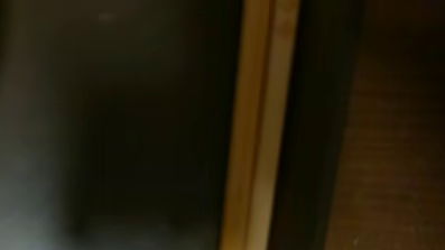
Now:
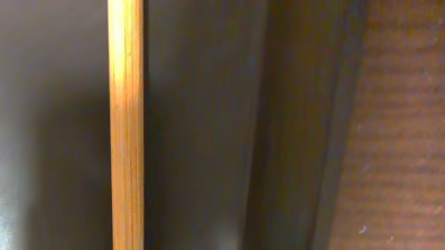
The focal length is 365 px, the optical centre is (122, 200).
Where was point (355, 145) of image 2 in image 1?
[348, 177]
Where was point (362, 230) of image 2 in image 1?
[353, 243]
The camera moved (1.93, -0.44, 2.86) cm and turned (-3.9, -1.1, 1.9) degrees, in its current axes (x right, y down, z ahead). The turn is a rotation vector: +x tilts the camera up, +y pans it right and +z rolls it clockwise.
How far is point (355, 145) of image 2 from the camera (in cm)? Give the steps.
Same point in image 1: (348, 177)
Lens distortion: small
Without the rotation = (348, 177) rotated by (3.9, 1.1, -1.9) degrees = (358, 144)
Parallax in x = 358 - 355 = 3 px, too small to triangulate
Estimated depth ≈ 9.4 cm
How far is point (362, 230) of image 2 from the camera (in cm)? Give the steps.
Same point in image 1: (353, 243)
Lens distortion: small
Without the rotation = (353, 243) rotated by (3.9, 1.1, -1.9) degrees = (363, 211)
Parallax in y = 211 - 230 = -19 px
Pixels from centre = 211 - 200 = 11 px
Depth = (focal length · move down - pixels from centre · move ahead) / parallax = (365 · (-0.44) - 11 · 2.86) / (-19) = (-160.6 - 31.46) / (-19) = -192.06 / (-19) = 10.1 cm
